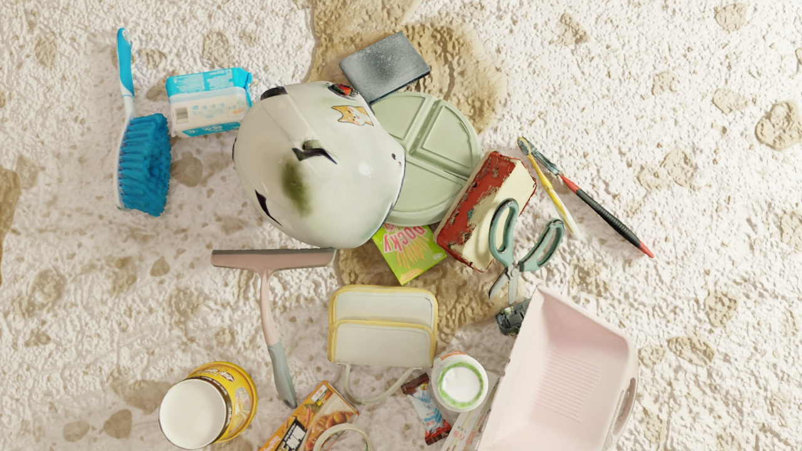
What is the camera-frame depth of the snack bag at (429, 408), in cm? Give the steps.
Edge pixels: (413, 378), (441, 439)
True span across the view ~ 10.0 cm
Span in pixels = sqrt((441 - 413)**2 + (439 - 378)**2) = 67 px
Focal length ~ 570 px
Depth = focal length * true span / span in pixels = 570 * 10.0 / 67 = 85.1 cm
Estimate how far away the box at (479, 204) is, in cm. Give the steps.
Edge pixels: (518, 159), (455, 258)
True span across the view ~ 17.4 cm
Span in pixels = sqrt((518 - 455)**2 + (258 - 159)**2) = 117 px
Depth = focal length * true span / span in pixels = 570 * 17.4 / 117 = 84.8 cm
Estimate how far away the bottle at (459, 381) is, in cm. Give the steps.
Edge pixels: (458, 350), (458, 412)
True span across the view ~ 8.4 cm
Span in pixels = 412 - 350 = 62 px
Depth = focal length * true span / span in pixels = 570 * 8.4 / 62 = 77.2 cm
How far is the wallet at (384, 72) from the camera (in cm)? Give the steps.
Edge pixels: (351, 85), (417, 50)
True span across the view ~ 11.8 cm
Span in pixels = sqrt((417 - 351)**2 + (85 - 50)**2) = 75 px
Depth = focal length * true span / span in pixels = 570 * 11.8 / 75 = 89.7 cm
